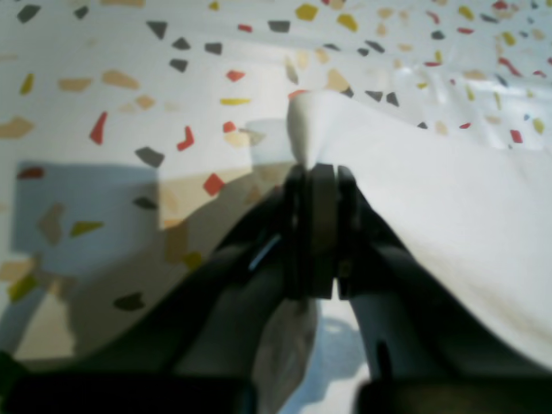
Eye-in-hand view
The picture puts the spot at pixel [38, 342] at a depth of 11 centimeters.
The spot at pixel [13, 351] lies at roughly 10 centimeters from the camera.
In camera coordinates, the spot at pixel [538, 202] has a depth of 16 centimeters.
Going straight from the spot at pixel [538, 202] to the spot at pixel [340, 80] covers 13 centimeters.
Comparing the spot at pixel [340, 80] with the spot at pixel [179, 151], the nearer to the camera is the spot at pixel [179, 151].
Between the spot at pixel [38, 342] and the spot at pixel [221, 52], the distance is 13 centimeters.
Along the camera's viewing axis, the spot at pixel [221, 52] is 15 centimeters out.
